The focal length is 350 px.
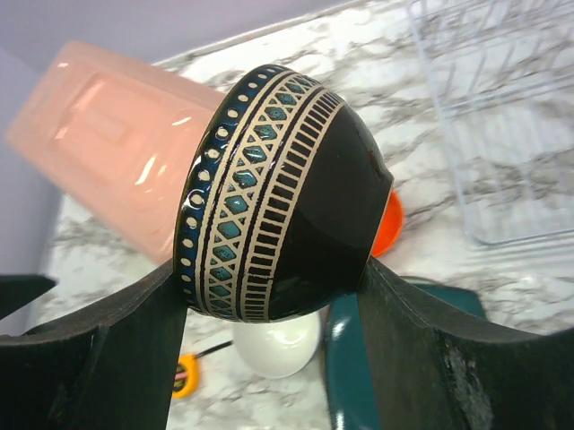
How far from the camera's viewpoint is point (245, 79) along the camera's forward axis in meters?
0.119

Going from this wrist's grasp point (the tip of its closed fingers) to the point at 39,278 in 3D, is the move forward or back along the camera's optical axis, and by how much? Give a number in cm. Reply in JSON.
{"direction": "forward", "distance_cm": 8.7}

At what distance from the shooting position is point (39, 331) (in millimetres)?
76

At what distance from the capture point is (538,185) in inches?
16.81

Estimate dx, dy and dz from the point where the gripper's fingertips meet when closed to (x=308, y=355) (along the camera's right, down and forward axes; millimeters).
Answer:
(29, 143, 264)

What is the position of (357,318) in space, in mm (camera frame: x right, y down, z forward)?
(82, 122, 422)

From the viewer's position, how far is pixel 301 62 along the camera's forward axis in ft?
2.052

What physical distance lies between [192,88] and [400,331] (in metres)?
0.372

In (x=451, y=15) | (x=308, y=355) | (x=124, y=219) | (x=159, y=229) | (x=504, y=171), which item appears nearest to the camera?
(x=159, y=229)

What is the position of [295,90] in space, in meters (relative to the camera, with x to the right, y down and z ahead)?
(0.002, -0.043, 0.118)

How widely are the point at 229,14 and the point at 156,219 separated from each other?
496 mm

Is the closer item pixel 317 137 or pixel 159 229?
pixel 317 137

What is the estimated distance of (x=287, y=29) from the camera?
0.664 m

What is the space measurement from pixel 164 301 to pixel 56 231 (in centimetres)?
76.3

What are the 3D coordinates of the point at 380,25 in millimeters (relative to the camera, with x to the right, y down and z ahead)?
(153, -322, 586)

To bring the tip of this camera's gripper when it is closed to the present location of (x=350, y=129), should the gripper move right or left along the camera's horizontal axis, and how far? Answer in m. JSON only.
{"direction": "right", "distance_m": 0.027}

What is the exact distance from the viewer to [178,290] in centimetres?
12.7

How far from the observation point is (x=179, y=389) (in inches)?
19.72

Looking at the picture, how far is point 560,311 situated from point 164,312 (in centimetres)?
43.8

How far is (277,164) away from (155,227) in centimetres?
27.9

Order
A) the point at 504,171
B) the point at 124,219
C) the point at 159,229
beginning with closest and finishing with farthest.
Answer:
the point at 159,229 < the point at 124,219 < the point at 504,171

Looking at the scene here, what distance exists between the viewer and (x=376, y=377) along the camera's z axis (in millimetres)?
121

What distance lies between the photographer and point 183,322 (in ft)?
0.442

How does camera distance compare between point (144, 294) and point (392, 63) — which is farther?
point (392, 63)

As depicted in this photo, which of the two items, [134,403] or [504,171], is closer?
[134,403]

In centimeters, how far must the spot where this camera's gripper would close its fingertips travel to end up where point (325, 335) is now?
31.3

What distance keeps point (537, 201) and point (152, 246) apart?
1.464ft
